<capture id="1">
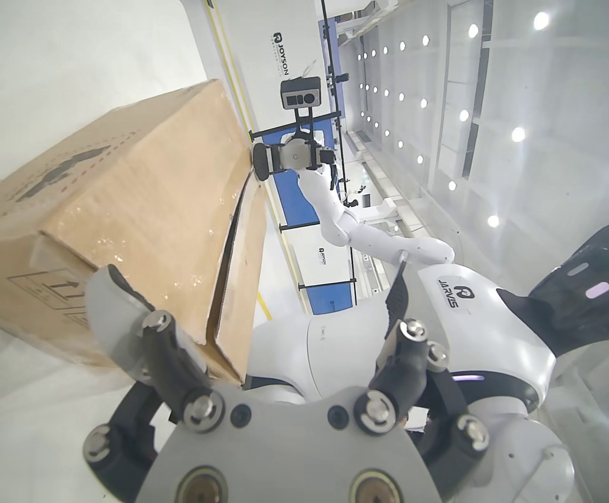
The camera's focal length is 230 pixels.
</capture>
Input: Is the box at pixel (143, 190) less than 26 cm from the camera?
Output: Yep
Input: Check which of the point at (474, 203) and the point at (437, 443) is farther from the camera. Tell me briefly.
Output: The point at (474, 203) is the more distant one.
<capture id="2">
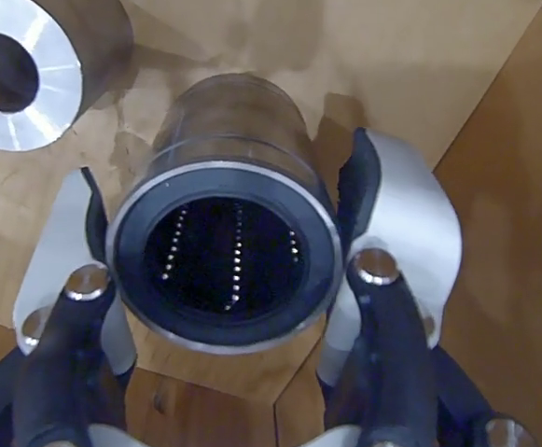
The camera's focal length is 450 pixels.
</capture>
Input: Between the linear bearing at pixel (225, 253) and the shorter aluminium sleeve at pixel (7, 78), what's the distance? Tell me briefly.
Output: It's about 6.7 cm.
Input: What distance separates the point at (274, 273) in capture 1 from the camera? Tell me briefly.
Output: I'd estimate 317.4 cm.
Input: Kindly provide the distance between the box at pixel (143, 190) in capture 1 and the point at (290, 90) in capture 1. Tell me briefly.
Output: My estimate is 32.7 cm.
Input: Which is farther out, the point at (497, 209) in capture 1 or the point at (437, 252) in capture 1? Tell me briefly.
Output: The point at (497, 209) in capture 1 is more distant.
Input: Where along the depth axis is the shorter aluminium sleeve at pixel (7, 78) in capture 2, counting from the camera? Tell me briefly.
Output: Somewhere near 10.0 cm.
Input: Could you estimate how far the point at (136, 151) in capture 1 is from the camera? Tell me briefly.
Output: 13.7 cm, roughly.
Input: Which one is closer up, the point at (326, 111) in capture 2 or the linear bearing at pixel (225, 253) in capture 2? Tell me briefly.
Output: Should be the linear bearing at pixel (225, 253) in capture 2.
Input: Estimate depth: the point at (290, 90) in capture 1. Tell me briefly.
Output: About 35.8 cm.
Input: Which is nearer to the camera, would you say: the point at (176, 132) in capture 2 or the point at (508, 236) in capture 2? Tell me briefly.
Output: the point at (176, 132) in capture 2
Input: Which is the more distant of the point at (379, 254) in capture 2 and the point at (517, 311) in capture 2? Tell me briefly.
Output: Looks like the point at (517, 311) in capture 2.
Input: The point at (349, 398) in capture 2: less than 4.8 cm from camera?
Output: Nope
